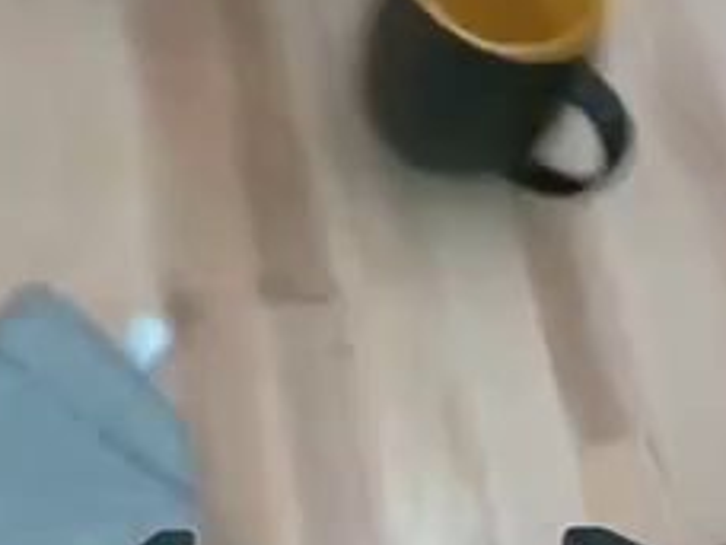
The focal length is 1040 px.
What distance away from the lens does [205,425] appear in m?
0.449

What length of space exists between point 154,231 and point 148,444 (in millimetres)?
110

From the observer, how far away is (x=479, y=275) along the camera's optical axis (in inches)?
19.99

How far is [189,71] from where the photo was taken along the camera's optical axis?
1.736ft

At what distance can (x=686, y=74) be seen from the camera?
0.585 metres

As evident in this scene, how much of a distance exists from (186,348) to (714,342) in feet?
0.834

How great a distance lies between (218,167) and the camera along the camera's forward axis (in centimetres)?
50.8

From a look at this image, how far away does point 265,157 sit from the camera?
515 millimetres

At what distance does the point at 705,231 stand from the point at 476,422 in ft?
0.539

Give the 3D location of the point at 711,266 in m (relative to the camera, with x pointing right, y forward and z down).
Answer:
(0.172, 0.534, -0.002)

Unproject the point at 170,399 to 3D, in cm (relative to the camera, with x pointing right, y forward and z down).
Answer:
(-8.6, 45.1, 5.6)

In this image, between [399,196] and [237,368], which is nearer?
[237,368]

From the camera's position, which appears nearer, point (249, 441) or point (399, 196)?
point (249, 441)

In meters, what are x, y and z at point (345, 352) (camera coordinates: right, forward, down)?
(-0.009, 0.477, 0.037)

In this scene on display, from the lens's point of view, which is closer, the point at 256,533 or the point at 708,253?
the point at 256,533

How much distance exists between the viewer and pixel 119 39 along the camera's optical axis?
53.0 centimetres

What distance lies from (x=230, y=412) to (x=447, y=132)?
0.516 feet

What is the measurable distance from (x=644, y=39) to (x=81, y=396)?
360 mm

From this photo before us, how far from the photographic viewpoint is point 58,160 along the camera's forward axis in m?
0.494

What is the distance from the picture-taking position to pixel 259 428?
0.453 m
